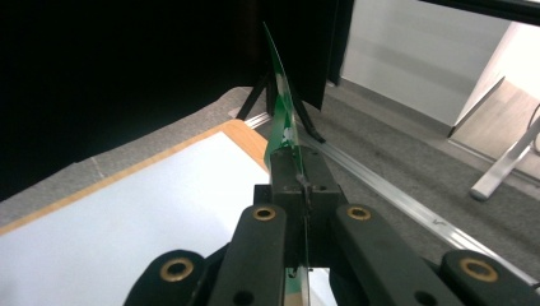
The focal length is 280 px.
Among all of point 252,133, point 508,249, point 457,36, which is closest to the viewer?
point 252,133

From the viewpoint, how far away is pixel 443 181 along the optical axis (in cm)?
127.8

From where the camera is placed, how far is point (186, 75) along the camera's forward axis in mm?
1330

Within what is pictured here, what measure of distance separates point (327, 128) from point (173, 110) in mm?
844

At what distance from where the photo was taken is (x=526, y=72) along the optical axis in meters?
1.724

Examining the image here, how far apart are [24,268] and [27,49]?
32.18 inches

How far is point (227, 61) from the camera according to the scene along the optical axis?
1435 millimetres

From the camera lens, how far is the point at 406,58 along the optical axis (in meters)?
1.473

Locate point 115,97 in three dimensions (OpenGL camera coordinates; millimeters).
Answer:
(-655, 234, -1169)

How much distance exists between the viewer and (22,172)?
3.553ft

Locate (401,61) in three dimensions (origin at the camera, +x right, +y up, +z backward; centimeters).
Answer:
(72.2, 49.6, -150.4)

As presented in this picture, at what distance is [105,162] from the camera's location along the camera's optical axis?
4.726 feet

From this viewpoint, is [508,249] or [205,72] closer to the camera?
[508,249]

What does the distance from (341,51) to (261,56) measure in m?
0.566

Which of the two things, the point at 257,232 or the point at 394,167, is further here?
the point at 394,167

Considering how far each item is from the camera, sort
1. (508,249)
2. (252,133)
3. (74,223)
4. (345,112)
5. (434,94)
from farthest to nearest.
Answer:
(345,112) → (434,94) → (508,249) → (252,133) → (74,223)

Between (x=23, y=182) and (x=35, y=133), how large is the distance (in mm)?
232

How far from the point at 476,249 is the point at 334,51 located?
1.335 metres

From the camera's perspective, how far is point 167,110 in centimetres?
138.7

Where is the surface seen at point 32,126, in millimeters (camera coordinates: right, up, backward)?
(-885, 96, -1026)

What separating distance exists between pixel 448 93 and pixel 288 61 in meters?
0.833

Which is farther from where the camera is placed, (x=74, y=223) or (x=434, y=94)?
(x=434, y=94)

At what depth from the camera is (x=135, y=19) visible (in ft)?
3.353
